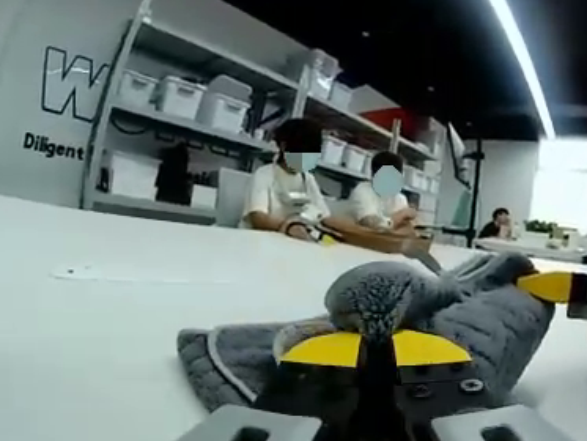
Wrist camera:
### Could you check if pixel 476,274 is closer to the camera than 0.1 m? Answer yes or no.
no

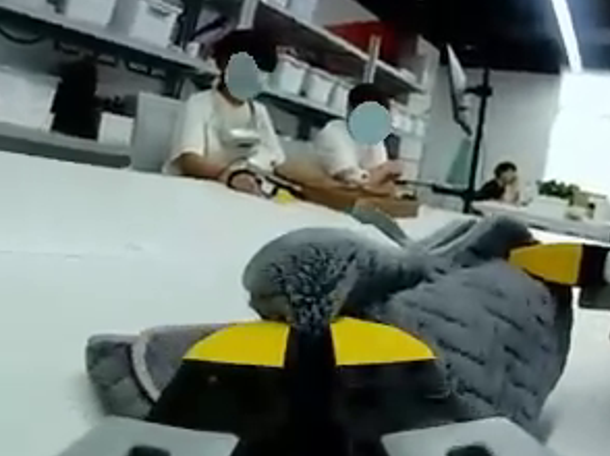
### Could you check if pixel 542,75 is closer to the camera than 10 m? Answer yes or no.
yes

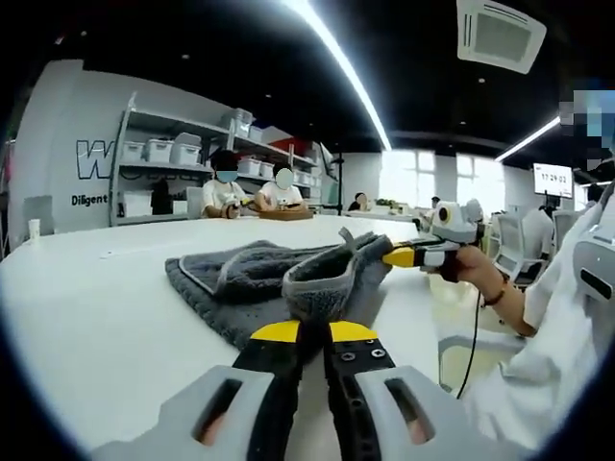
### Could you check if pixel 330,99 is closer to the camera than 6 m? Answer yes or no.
yes

